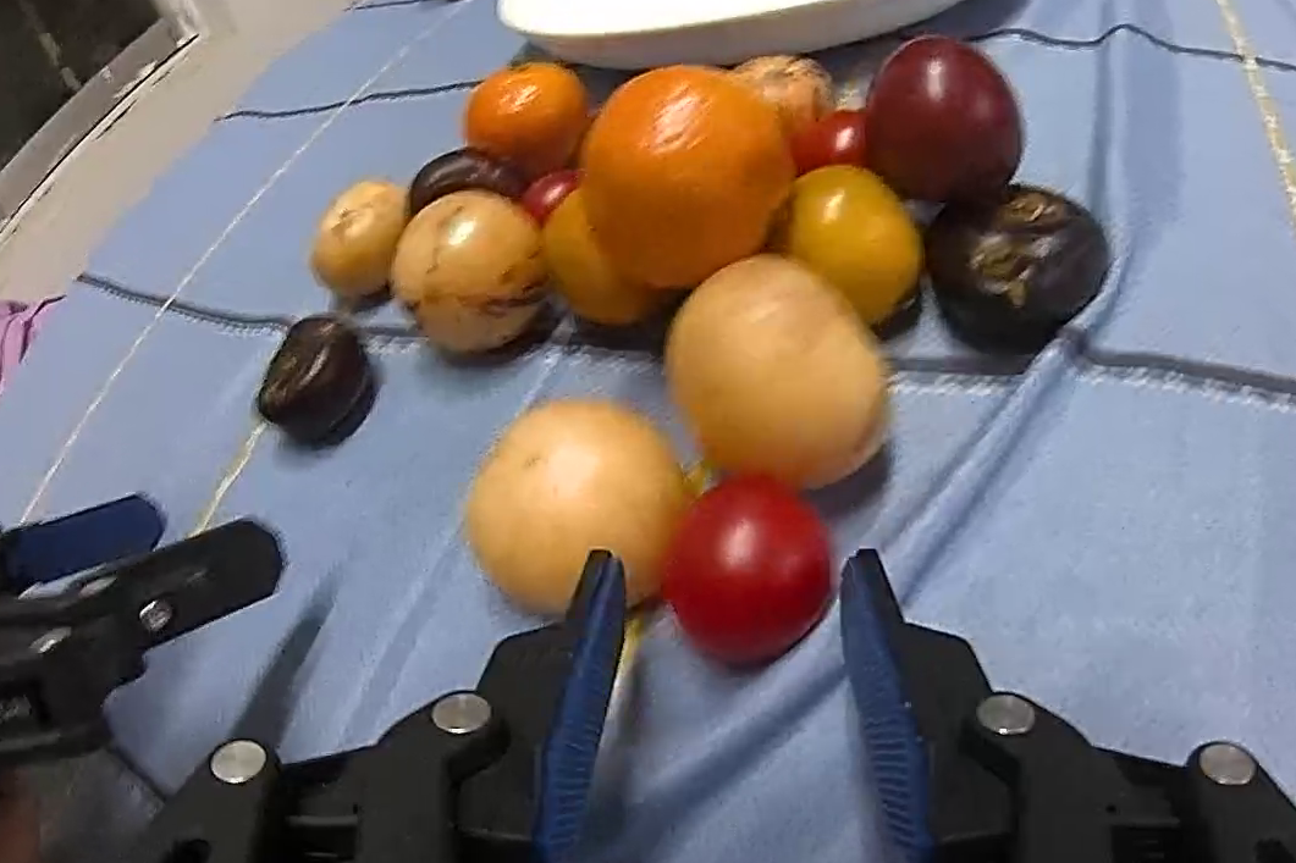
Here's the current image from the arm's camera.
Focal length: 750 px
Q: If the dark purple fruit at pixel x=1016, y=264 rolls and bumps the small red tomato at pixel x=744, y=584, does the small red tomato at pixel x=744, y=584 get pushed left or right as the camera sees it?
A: Left.
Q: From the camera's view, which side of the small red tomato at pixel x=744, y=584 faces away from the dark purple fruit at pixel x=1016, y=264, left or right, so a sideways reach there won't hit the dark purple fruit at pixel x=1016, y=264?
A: Left.
